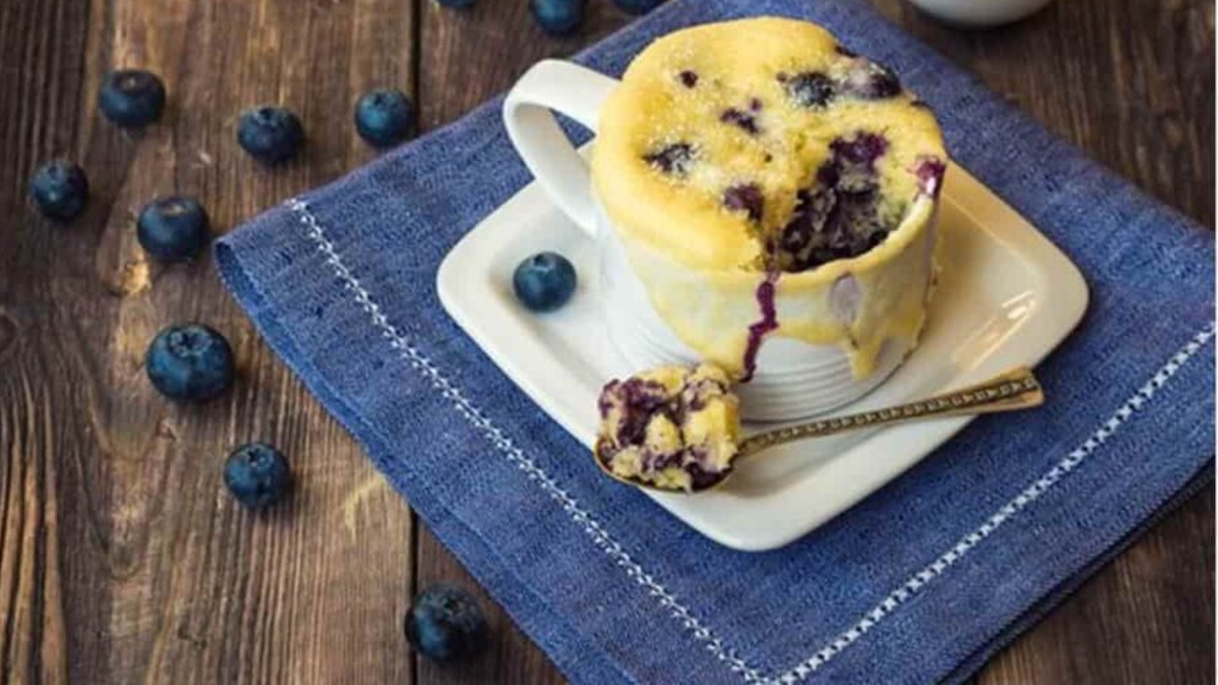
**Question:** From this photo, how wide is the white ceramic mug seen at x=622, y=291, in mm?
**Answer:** Best guess: 96 millimeters.

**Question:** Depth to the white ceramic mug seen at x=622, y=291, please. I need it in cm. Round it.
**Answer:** Roughly 63 centimeters.

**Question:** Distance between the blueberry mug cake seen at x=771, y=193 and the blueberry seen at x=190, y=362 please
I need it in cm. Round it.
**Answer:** Around 14 centimeters, point to point.

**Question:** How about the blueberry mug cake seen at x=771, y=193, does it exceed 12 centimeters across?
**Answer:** no

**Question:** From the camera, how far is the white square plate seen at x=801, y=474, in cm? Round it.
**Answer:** It's roughly 62 centimeters from the lens.

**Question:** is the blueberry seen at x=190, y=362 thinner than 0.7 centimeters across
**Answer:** no

